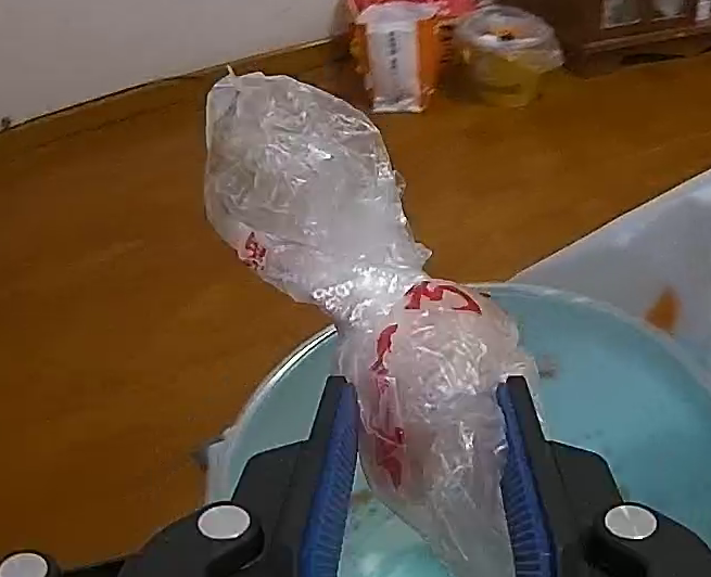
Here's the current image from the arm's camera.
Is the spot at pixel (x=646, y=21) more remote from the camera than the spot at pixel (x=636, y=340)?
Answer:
yes
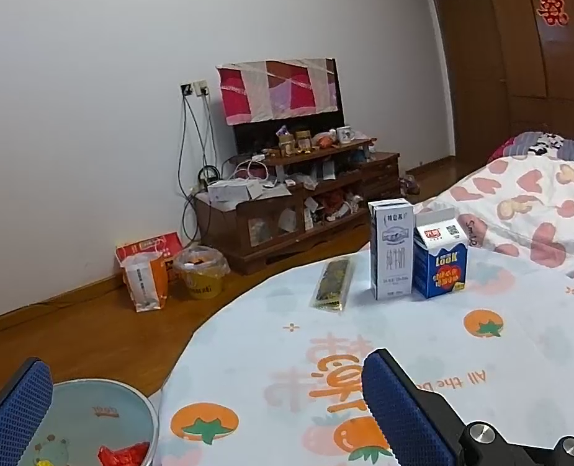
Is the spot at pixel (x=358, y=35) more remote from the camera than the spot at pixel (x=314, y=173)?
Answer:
yes
